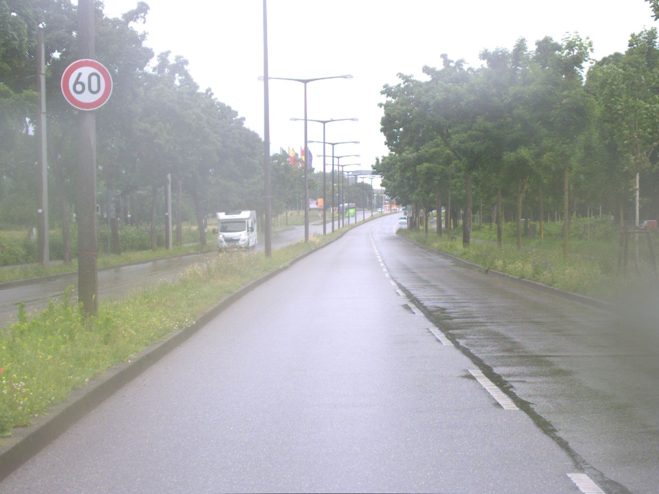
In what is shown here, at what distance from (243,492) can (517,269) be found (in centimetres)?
3540

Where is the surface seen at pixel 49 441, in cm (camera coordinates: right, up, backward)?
(-182, -126, -919)

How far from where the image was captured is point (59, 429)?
31.0 ft

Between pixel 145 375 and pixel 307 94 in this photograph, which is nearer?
pixel 145 375

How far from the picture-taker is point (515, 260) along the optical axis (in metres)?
43.5

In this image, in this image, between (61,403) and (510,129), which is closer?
(61,403)

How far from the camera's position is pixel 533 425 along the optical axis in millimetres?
10493

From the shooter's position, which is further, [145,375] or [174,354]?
[174,354]

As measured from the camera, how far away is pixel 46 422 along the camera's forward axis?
9393 mm

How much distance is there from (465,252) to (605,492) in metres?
57.3

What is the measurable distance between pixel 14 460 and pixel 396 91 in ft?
206

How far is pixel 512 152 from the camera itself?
169 ft

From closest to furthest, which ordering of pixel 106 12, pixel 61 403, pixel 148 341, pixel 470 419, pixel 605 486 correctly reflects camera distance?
1. pixel 605 486
2. pixel 61 403
3. pixel 470 419
4. pixel 148 341
5. pixel 106 12

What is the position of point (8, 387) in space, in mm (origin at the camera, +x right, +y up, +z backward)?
(-2489, -1088, -10945)

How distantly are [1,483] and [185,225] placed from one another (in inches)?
360

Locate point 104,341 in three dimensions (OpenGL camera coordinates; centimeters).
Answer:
(-231, -96, -1448)

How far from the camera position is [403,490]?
25.9ft

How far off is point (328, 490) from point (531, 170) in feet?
142

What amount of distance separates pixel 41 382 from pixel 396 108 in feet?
190

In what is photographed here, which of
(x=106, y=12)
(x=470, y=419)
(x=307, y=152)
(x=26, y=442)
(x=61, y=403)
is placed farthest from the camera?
(x=106, y=12)

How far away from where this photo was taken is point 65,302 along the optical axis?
1617 cm

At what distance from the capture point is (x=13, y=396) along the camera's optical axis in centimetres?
1020

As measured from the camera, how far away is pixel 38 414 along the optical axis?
375 inches
